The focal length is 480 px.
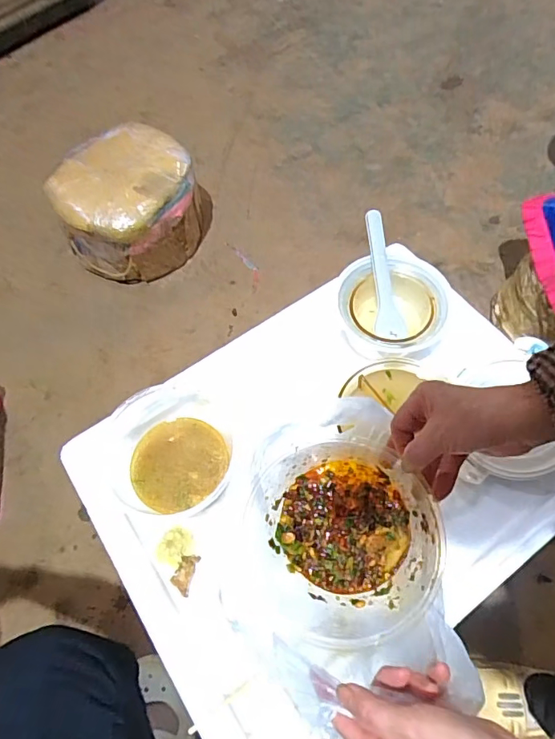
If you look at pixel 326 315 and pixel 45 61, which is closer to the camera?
pixel 326 315

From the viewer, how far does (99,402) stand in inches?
45.78

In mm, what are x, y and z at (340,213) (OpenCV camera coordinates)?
(192, -475, 1458)

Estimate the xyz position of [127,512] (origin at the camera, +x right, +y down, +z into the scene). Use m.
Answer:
(-0.191, 0.181, 0.607)

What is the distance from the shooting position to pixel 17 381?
117.4 cm

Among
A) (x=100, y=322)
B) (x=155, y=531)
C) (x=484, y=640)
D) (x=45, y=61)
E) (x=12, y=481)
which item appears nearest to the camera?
(x=155, y=531)

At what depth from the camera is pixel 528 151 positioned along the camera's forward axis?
5.226 feet

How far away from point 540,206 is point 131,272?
1.013m

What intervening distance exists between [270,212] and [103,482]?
103.7 centimetres

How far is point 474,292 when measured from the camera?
4.194ft

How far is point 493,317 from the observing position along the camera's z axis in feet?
3.974

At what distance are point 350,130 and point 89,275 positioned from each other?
1.003 m

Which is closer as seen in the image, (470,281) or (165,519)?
(165,519)

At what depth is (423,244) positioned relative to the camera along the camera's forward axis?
1.396 m

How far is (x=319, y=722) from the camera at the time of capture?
0.331m

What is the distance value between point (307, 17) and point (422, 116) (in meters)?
0.711

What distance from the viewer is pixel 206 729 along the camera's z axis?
50.6 cm

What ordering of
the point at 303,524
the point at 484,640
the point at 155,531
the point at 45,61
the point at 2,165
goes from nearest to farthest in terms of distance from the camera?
the point at 303,524
the point at 155,531
the point at 484,640
the point at 2,165
the point at 45,61

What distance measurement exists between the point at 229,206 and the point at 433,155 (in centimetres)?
70.2

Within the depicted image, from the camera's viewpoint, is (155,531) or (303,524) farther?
(155,531)

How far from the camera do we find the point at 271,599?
1.927 ft

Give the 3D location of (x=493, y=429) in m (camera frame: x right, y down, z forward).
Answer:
(0.150, 0.041, 0.331)

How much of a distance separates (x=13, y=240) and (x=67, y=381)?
1.607 feet
